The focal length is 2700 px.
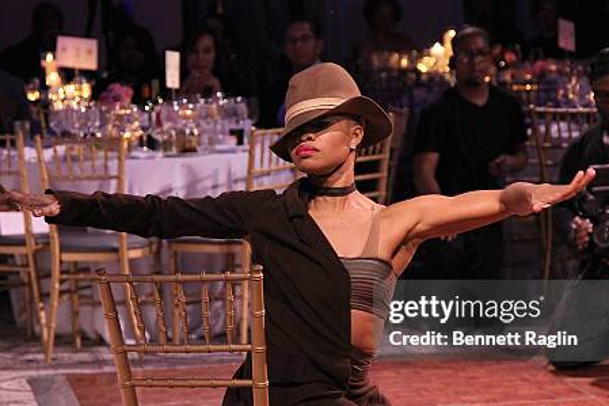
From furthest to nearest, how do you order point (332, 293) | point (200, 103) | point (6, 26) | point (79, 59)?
point (6, 26)
point (79, 59)
point (200, 103)
point (332, 293)

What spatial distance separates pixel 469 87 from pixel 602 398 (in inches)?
95.5

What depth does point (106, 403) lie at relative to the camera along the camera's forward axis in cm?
1004

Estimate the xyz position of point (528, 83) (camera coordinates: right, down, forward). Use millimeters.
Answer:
(1266, -675, 15262)

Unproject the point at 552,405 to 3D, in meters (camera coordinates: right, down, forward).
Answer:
(0.90, 0.73, 9.75)

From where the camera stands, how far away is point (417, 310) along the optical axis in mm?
12572

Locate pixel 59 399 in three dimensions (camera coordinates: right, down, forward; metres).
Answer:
(-0.93, 0.74, 10.16)

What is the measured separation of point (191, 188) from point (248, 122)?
1.61 metres

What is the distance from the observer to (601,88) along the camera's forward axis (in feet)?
34.1

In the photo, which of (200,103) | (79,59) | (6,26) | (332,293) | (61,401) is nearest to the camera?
(332,293)

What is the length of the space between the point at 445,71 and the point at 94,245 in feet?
19.1

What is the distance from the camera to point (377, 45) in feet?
63.4

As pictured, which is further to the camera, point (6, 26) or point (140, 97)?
point (6, 26)

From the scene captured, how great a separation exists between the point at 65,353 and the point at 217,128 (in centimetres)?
161

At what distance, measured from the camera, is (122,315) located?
12.2 meters

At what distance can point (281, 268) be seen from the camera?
544cm

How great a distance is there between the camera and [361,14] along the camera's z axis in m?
22.9

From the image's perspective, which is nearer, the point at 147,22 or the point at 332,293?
the point at 332,293

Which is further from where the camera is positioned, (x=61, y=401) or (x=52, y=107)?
(x=52, y=107)

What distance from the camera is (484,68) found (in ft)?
38.9

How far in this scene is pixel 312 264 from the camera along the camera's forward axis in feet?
17.7

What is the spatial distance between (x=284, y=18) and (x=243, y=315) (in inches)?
324

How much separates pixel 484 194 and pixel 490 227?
6658mm
